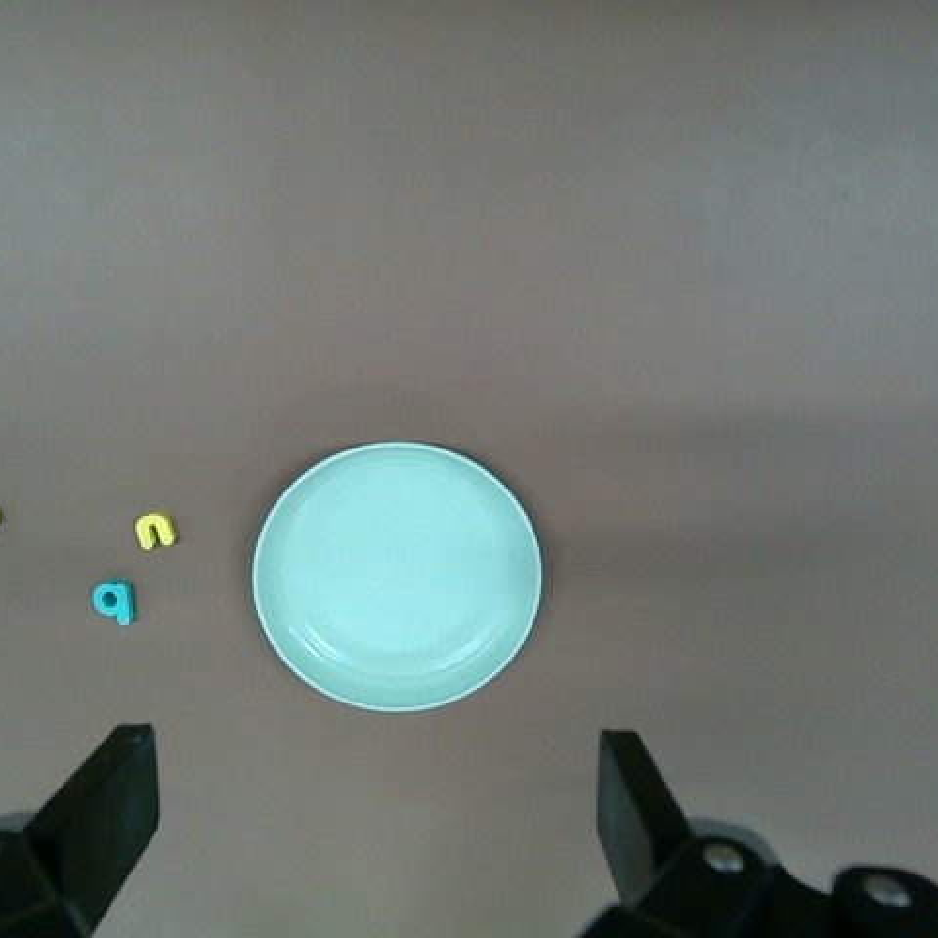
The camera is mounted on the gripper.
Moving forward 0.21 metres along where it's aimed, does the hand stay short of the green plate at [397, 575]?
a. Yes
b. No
a
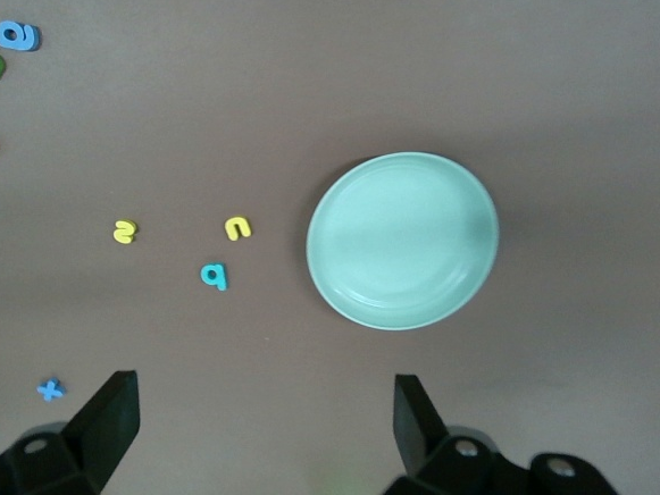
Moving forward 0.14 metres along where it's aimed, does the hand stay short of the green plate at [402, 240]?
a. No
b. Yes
b
